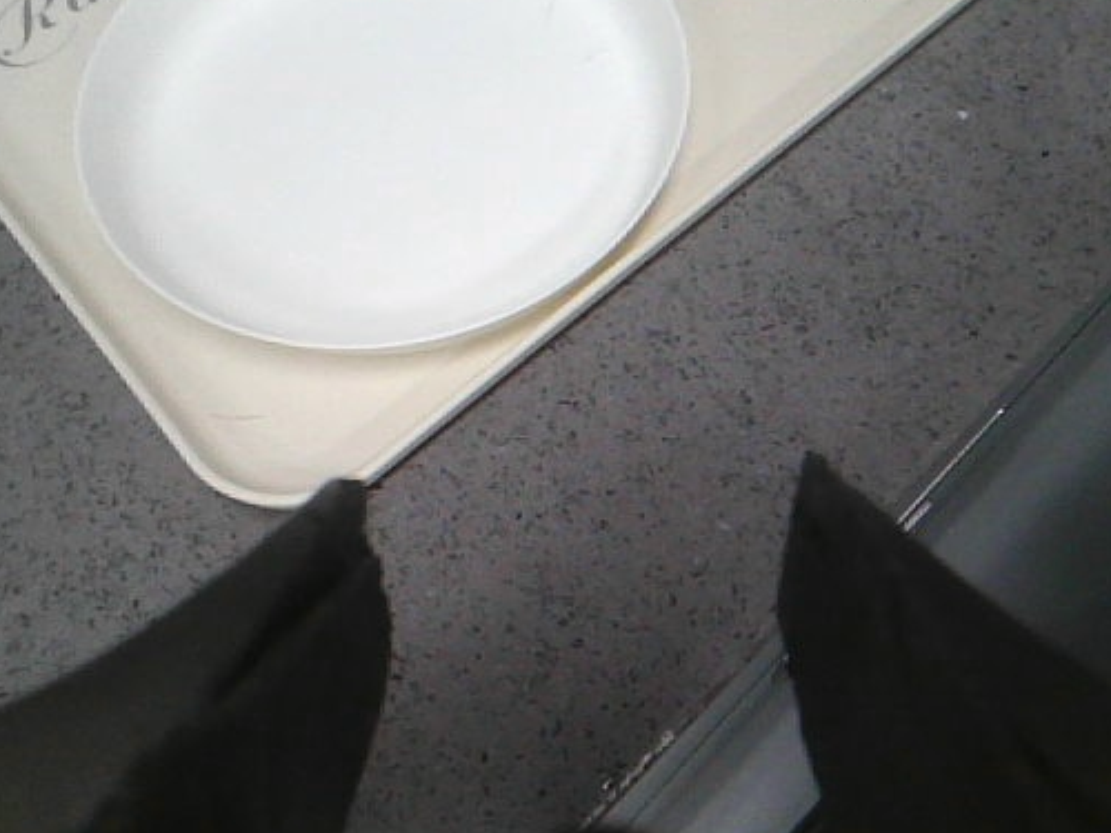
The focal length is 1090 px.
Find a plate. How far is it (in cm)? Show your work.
Location: (385, 107)
Endpoints: (78, 111), (685, 111)
Apparent size = 685 - 78 = 607 px
Physical size ≈ 18.3 cm
Distance from the camera = focal length · physical size / apparent size = 1090 · 18.3 / 607 = 32.9 cm
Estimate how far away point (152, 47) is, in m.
0.353
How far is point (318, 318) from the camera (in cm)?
30.9
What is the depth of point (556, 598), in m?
0.273
